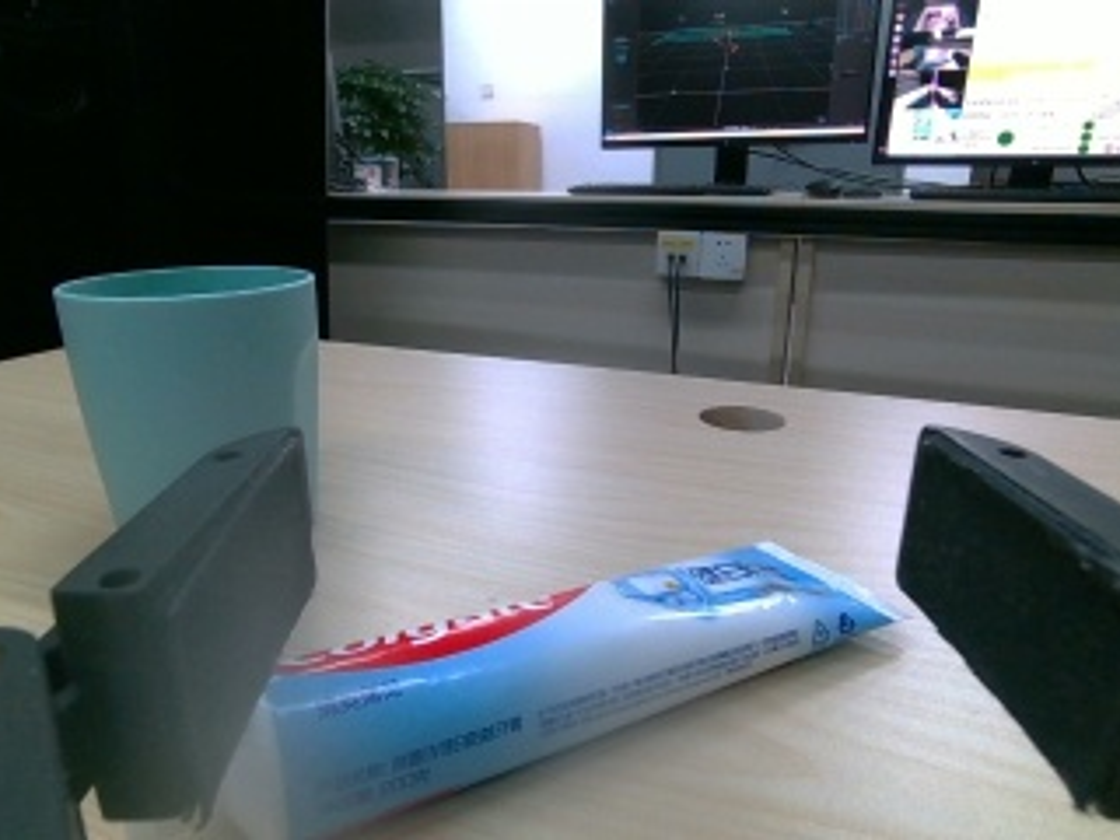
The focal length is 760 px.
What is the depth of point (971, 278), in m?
1.295
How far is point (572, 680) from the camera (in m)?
0.179
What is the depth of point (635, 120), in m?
1.758
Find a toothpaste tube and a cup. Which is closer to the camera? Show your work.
Toothpaste tube: at (414, 708), depth ≈ 16.0 cm
Cup: at (190, 341), depth ≈ 23.7 cm
Comparison: 16.0 < 23.7
Closer: toothpaste tube
